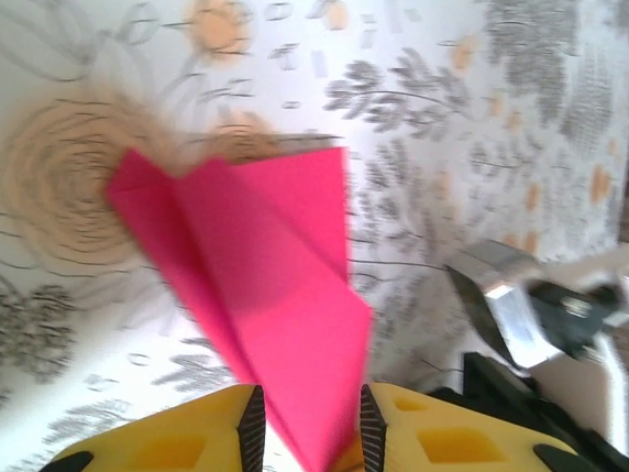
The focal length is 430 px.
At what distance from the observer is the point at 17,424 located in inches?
3.68

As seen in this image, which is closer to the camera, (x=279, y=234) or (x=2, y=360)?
(x=2, y=360)

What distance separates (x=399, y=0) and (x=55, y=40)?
132 mm

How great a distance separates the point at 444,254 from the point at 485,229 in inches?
1.94

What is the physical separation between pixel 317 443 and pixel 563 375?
0.326ft

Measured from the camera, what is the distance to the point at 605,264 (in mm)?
143

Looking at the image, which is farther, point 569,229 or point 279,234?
point 569,229

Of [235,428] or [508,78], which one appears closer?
[235,428]

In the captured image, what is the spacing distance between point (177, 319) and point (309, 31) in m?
0.100

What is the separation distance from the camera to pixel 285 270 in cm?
14.0

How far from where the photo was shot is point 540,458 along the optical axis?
6.0cm

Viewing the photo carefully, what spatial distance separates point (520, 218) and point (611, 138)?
0.798 ft

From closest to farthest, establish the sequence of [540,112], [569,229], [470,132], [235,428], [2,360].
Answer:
[235,428] < [2,360] < [470,132] < [540,112] < [569,229]

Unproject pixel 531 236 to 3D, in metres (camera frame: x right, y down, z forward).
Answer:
(0.158, 0.000, 0.315)

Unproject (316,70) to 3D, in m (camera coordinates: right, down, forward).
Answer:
(0.000, -0.055, 0.145)

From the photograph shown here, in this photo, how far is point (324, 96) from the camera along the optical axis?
5.88 inches

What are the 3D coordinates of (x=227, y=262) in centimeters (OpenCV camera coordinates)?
(-2.6, 0.8, 12.5)

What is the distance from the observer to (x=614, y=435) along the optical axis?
150 millimetres

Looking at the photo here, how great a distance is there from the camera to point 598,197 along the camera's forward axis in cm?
44.3

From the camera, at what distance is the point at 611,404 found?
147 mm

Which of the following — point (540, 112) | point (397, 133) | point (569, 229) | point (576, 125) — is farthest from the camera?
point (569, 229)

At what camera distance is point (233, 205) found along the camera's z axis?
0.408 ft

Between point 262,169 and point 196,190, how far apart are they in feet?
0.076
